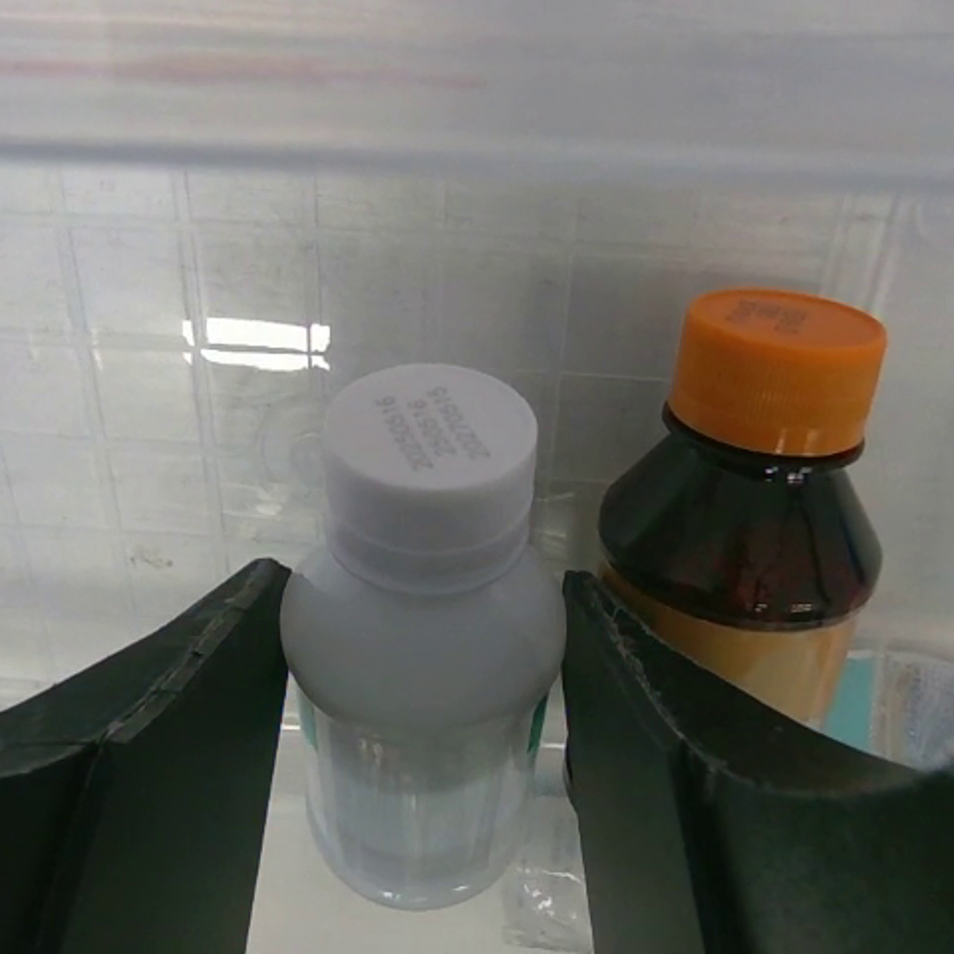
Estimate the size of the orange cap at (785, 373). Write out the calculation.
Physical size ≈ 2.7 cm
Edges: (680, 352), (873, 391)
Size in the image = √((873 − 680)² + (391 − 352)²) = 197 px
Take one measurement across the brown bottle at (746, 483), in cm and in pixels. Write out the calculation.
Physical size ≈ 3.5 cm
Edges: (654, 449), (874, 532)
Size in the image = √((874 − 654)² + (532 − 449)²) = 235 px
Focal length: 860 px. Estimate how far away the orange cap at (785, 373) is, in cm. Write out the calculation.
Distance from the camera = focal length × physical size ÷ size in the image = 860 × 2.7 ÷ 197 = 11.8 cm
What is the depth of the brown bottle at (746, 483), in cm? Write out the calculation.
Distance from the camera = focal length × physical size ÷ size in the image = 860 × 3.5 ÷ 235 = 12.8 cm
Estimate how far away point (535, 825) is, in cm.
19.6
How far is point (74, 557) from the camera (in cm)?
18.5
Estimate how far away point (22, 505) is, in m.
0.179
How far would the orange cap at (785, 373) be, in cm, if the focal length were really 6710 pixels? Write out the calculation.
Distance from the camera = focal length × physical size ÷ size in the image = 6710 × 2.7 ÷ 197 = 92.0 cm
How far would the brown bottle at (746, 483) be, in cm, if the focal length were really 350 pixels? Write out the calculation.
Distance from the camera = focal length × physical size ÷ size in the image = 350 × 3.5 ÷ 235 = 5.2 cm
